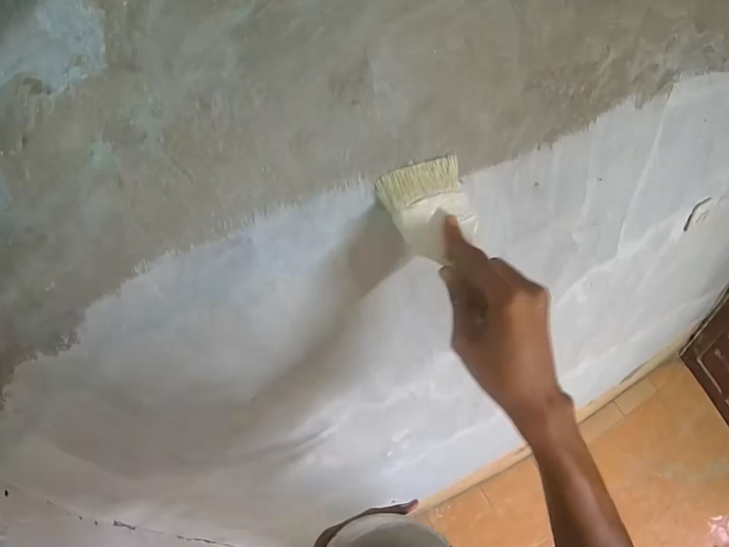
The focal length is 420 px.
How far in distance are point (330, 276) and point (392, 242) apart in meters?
0.068

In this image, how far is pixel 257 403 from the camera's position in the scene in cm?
48.7

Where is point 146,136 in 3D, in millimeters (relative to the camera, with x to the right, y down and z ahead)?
(-141, -93, 236)

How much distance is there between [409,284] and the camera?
45.6cm

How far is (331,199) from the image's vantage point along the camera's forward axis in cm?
33.8

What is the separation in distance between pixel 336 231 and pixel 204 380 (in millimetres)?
213

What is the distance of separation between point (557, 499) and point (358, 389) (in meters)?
0.346

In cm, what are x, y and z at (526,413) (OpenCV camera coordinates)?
(11.9, 10.1, 27.8)

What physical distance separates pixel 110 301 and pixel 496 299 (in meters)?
0.306

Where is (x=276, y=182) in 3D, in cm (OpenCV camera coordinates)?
(-6.6, -6.9, 30.4)

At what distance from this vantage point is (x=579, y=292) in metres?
0.660

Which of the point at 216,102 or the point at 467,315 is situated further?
the point at 467,315

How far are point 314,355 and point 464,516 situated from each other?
161.5 centimetres

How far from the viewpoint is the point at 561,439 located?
27.6 cm

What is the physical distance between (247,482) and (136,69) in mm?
664

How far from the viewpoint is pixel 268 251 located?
34.4 cm

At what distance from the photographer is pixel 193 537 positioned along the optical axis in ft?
2.398

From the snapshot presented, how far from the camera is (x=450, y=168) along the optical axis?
1.170 feet

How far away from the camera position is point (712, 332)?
1.535 meters
